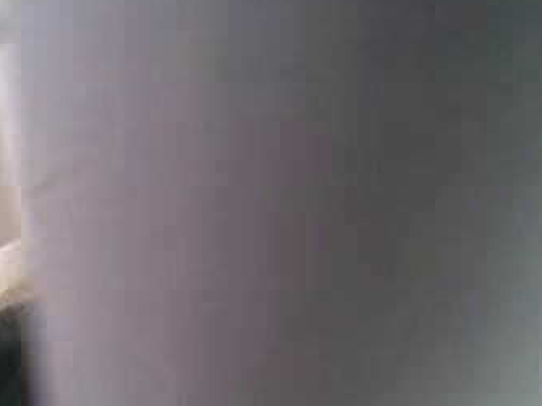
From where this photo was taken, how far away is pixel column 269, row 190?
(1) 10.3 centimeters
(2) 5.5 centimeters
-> 2
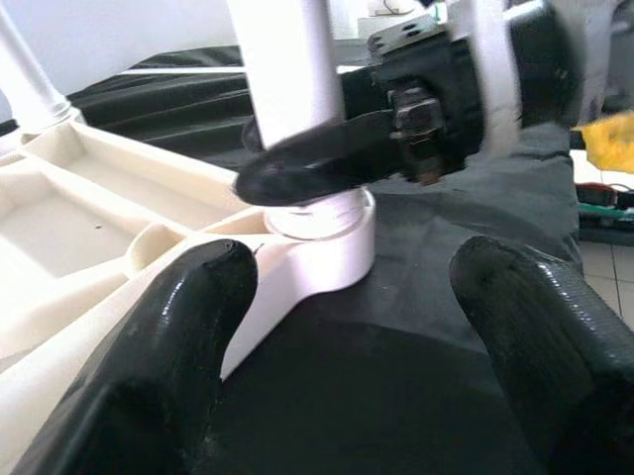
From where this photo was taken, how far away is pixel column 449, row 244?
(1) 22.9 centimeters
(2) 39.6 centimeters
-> 1
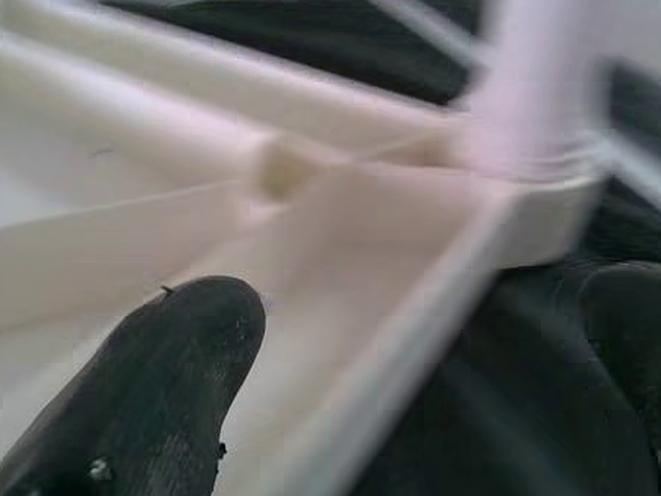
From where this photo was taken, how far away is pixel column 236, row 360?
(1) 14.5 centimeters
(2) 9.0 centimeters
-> 2
